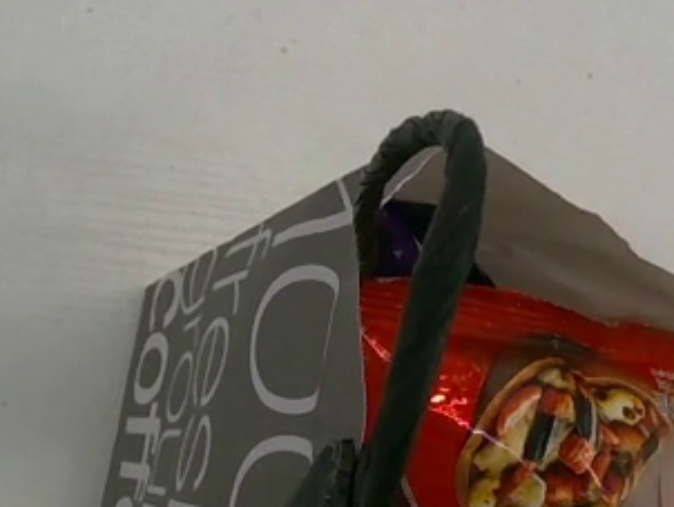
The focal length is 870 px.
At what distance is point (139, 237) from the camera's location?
0.351m

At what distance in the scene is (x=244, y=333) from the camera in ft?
0.659

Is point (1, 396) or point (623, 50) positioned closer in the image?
point (1, 396)

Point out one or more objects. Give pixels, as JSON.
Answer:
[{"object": "red chip bag", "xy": [563, 458]}, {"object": "purple packet", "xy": [400, 233]}, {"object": "cord handle", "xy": [429, 278]}]

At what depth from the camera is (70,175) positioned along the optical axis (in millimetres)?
345

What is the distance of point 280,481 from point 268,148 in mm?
232

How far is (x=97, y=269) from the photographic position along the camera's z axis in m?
0.344

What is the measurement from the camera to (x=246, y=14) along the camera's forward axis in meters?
0.378

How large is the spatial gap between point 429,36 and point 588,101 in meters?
0.092

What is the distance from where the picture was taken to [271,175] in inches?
14.71

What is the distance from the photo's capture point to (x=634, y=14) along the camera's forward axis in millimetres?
457

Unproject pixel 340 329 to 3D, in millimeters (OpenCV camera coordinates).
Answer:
(1, 13, 152)

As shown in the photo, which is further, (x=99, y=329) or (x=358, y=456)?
(x=99, y=329)

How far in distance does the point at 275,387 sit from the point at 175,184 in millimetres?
200

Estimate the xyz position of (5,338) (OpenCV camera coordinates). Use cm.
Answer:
(-12.2, 3.2, 32.9)

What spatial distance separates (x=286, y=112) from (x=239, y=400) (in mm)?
209

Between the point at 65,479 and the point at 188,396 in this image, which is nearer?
the point at 188,396

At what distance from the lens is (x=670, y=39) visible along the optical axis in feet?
1.523
